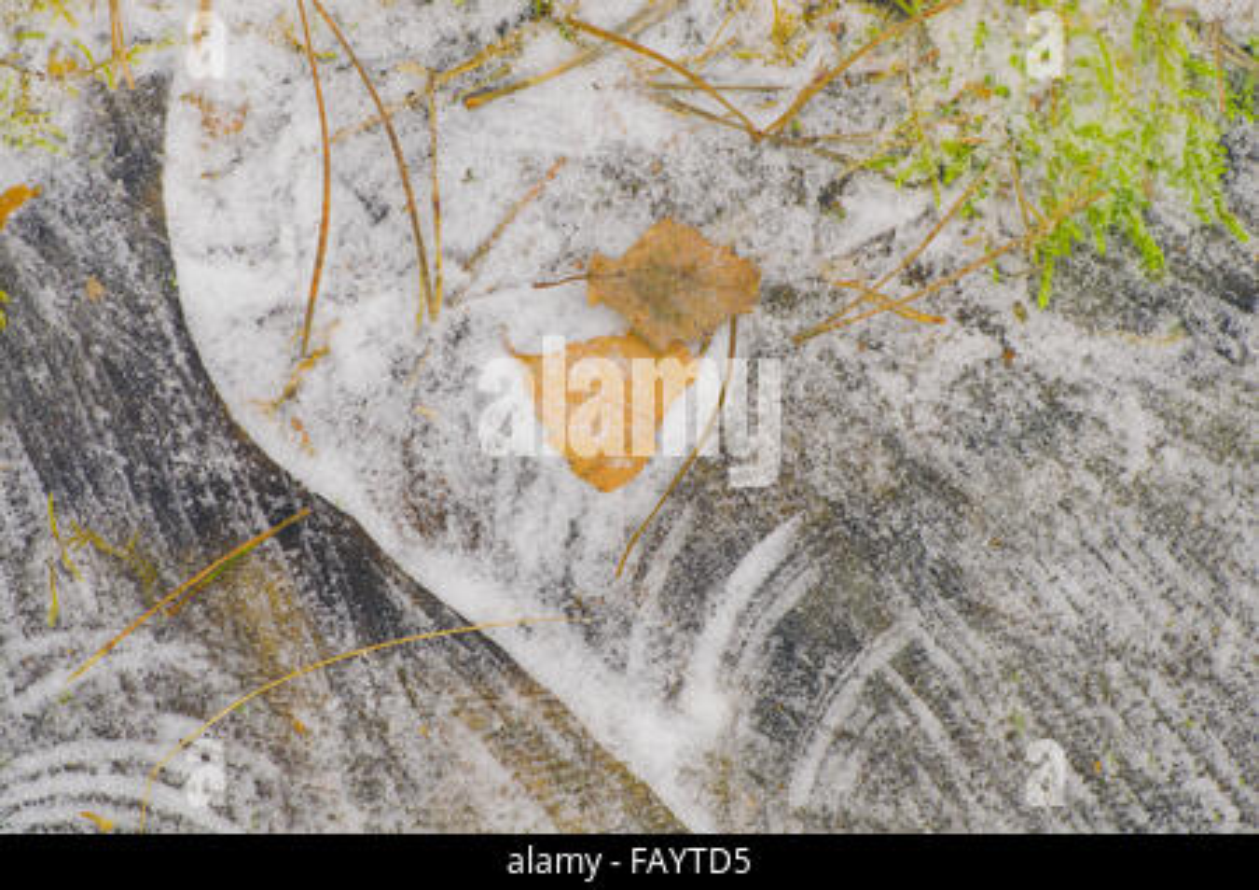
Edge to edge, how wide is the dry fallen leaf at (608, 404)? (in centimetres) Just the number.
3.0
How far off is the pine needle at (303, 673) from whoever took this picture? (in centimetres) Just the number.
15.5
Looking at this photo, what's the depth of the dry fallen leaf at (608, 404)? (in centimetres) Just the number.
15.2
Give the true size of the pine needle at (303, 673) along its longest axis. (in centimetres) Just the number.
8.1
